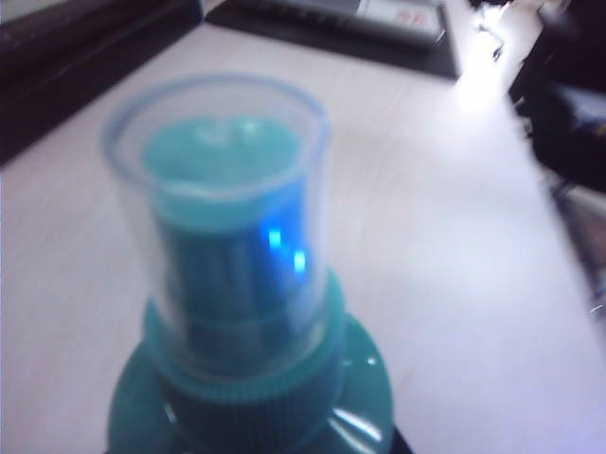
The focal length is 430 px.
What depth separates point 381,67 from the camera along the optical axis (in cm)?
42.3

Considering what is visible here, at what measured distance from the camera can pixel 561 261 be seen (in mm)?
250

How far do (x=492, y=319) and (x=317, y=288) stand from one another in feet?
0.282

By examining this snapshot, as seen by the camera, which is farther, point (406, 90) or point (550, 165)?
point (550, 165)

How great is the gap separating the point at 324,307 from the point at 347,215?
6.7cm

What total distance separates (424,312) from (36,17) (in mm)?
280

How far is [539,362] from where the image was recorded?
0.639ft

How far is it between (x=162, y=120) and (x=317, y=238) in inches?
5.68

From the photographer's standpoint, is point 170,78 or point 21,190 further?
point 170,78

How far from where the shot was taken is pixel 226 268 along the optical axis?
0.684 feet

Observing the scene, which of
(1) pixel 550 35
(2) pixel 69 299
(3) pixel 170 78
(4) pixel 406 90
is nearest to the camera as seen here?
(2) pixel 69 299

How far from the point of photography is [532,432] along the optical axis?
0.170 meters

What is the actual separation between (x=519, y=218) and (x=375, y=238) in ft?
0.345

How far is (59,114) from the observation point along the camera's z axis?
0.862 feet

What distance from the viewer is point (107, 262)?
194mm

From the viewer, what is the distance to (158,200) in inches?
9.09

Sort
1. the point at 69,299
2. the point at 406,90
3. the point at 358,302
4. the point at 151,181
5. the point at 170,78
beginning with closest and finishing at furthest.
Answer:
the point at 69,299 < the point at 358,302 < the point at 151,181 < the point at 170,78 < the point at 406,90

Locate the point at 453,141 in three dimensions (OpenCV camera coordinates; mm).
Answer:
(111, -68, 336)

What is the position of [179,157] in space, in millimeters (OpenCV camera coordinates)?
(-81, -43, 264)

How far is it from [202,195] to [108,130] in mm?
84

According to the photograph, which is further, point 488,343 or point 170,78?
point 170,78

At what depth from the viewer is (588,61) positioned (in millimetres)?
1038

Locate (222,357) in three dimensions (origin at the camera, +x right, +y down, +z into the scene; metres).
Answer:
(-0.036, 0.053, 0.174)
